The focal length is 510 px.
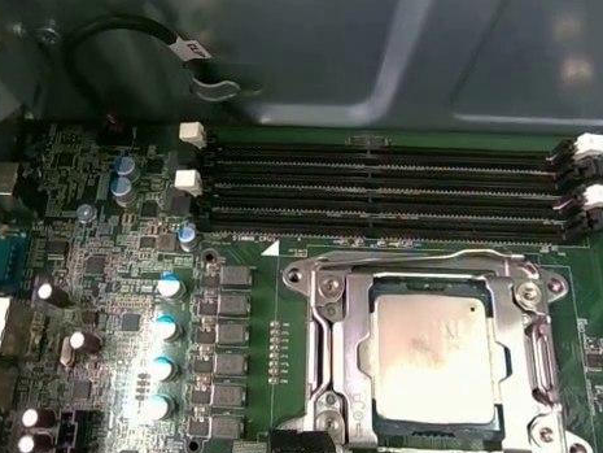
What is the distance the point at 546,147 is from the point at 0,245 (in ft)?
0.699

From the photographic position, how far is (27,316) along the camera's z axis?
165mm

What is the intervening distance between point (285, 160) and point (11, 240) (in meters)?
0.110

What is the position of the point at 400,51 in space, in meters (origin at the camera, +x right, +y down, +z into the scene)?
(0.033, -0.058, 0.174)

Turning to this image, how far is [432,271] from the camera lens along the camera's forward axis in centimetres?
18.7

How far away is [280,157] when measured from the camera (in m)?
0.202

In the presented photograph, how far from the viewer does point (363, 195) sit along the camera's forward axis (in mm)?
198

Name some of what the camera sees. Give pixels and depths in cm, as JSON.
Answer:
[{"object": "cpu cover", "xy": [541, 345], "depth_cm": 17.9}]

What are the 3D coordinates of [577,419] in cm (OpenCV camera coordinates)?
(9.2, 6.5, 17.7)

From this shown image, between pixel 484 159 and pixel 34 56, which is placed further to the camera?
pixel 484 159

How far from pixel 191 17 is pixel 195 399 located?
126 mm

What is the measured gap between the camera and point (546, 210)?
0.198 metres

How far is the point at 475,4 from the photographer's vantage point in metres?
0.152

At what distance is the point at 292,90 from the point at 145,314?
0.331 feet

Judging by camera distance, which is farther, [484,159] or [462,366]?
[484,159]

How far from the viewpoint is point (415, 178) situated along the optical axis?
20.3 centimetres

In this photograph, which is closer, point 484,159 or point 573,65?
point 573,65

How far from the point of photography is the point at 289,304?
0.186m
